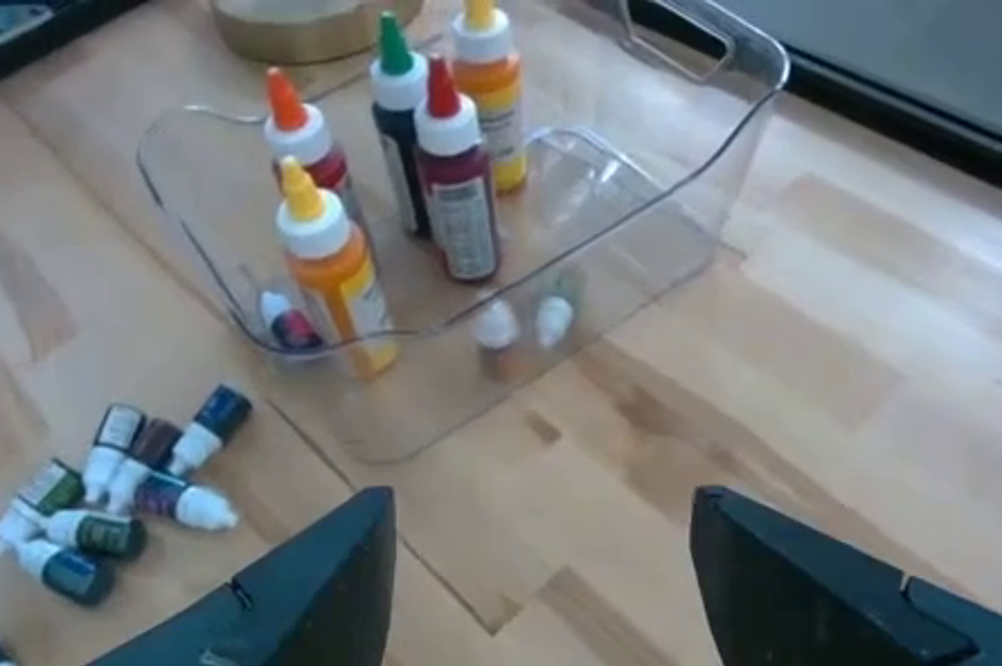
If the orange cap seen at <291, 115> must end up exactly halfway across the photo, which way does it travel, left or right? right
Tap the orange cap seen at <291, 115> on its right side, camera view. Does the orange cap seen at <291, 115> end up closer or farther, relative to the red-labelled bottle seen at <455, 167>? farther
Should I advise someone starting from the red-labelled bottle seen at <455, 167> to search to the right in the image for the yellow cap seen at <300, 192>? no
